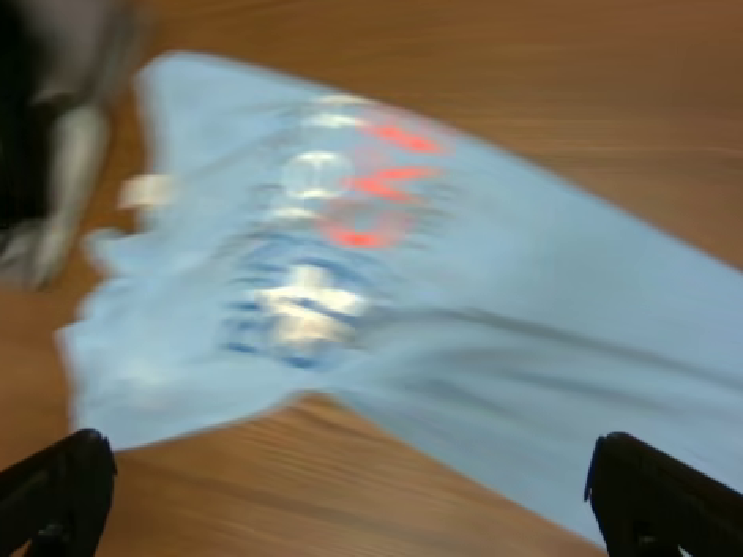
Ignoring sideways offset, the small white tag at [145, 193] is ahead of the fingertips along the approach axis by 375 millimetres.
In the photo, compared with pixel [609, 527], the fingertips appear higher.
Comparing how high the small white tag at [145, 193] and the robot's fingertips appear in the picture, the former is higher.
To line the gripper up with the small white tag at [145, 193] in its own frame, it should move 187 millimetres to the left and 56 millimetres down.
